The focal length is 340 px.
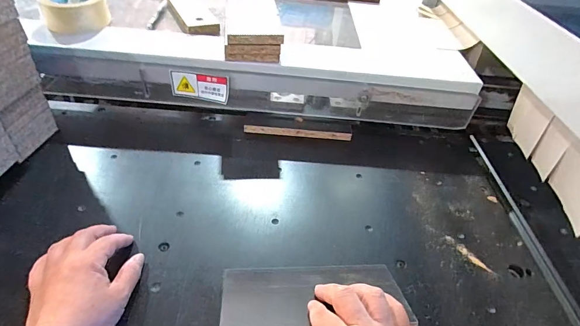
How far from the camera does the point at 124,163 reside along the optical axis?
54.9 cm

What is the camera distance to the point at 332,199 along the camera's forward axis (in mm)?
518

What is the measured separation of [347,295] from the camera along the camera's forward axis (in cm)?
31.6

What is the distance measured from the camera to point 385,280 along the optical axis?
39.1cm

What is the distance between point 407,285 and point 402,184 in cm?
18.0

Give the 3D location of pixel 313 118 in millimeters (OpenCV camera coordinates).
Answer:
(44, -84, 657)

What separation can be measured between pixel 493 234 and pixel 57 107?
0.756 metres

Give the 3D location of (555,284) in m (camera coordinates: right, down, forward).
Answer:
(0.340, 0.156, 0.441)

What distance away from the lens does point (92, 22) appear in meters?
0.654

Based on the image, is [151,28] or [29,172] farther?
[151,28]

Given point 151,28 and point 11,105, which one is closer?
point 11,105

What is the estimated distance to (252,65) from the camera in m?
0.595

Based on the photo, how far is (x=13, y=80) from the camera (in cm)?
48.8

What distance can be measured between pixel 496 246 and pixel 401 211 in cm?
13.1

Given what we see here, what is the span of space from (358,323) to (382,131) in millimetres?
423

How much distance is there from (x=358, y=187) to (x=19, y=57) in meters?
0.534

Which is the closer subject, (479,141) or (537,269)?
(537,269)

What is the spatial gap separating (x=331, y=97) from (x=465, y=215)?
12.56 inches

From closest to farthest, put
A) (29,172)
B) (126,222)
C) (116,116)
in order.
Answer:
(126,222)
(29,172)
(116,116)

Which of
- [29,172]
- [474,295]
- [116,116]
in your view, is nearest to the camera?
[474,295]

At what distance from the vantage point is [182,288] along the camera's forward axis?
1.278ft

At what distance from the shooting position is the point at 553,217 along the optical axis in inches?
20.36

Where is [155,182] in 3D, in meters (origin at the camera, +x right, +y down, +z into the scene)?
(-0.203, 0.030, 0.520)
